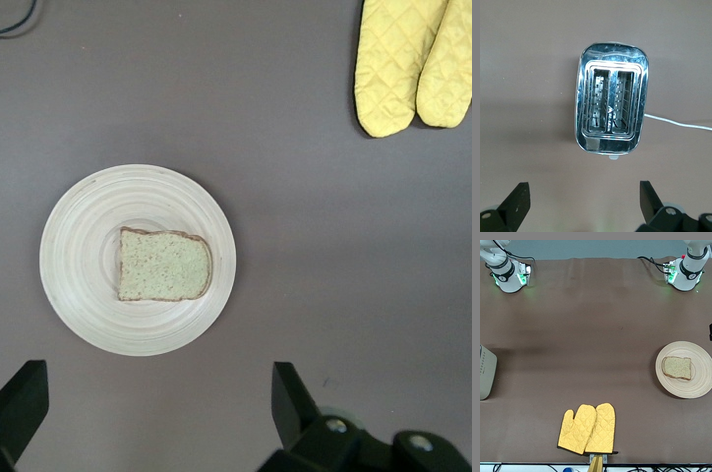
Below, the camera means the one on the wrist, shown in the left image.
<question>find the forward offset of the toast near x=162, y=266 from the fingertips along the gripper's axis
A rough figure will do. Spell it out.</question>
<answer>seventeen inches</answer>
